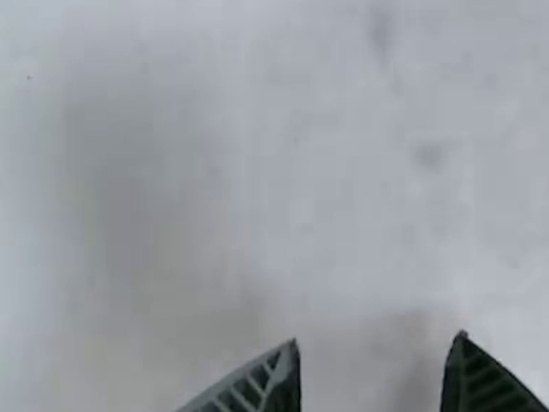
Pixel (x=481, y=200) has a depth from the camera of 15.9 cm.
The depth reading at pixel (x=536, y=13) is 16.0 cm.
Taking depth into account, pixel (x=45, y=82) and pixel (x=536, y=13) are 15.0 cm apart.
